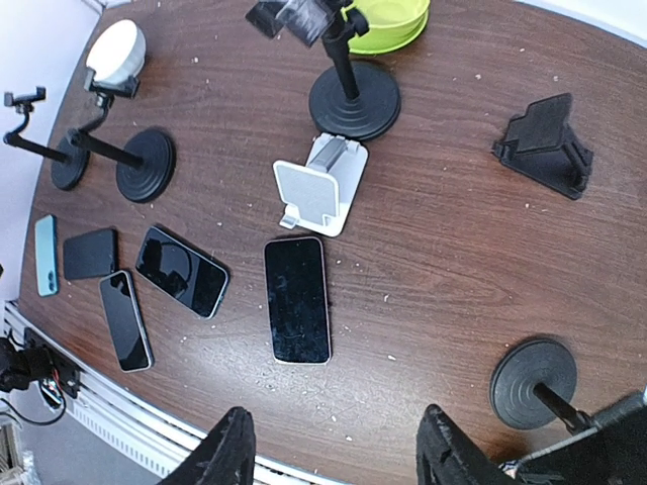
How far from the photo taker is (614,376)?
1.000 ft

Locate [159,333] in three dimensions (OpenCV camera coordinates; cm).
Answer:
(-23.7, 13.1, 42.9)

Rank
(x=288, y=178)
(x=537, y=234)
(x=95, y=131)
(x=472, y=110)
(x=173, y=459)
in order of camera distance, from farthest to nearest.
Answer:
(x=95, y=131) > (x=173, y=459) > (x=472, y=110) > (x=537, y=234) > (x=288, y=178)

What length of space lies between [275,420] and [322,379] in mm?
88

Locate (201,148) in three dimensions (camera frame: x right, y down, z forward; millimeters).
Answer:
(-174, -126, 439)

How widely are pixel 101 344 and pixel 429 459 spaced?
1.809ft

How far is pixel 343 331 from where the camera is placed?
0.38 meters

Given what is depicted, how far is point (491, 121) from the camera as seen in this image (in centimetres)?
36.5

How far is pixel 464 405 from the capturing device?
344mm

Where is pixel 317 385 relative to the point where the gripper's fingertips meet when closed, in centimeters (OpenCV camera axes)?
(-1.4, 11.7, 28.8)

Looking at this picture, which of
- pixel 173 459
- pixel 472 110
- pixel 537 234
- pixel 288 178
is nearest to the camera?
pixel 288 178

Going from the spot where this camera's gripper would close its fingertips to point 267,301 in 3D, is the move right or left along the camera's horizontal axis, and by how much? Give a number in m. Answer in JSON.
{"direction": "left", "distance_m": 0.074}

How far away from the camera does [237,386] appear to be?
15.74 inches

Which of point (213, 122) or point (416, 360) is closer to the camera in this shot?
point (416, 360)

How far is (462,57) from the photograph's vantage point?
37.8 cm

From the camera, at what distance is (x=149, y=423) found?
423 mm

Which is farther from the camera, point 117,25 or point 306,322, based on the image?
point 117,25

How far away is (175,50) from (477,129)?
48.1cm

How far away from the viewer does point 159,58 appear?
0.48 meters

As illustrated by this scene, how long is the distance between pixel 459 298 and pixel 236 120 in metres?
0.36

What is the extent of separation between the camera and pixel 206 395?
0.41 meters

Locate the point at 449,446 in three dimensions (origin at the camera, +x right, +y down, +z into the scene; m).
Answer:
(0.028, 0.048, 0.066)

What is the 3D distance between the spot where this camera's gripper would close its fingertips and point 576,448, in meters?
0.16

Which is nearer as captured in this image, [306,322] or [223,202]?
[306,322]

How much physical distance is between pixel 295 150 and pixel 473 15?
31.9cm

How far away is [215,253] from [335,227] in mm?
158

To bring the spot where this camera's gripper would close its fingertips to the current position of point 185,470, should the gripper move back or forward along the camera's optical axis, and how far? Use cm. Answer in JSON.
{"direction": "back", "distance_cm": 3.4}
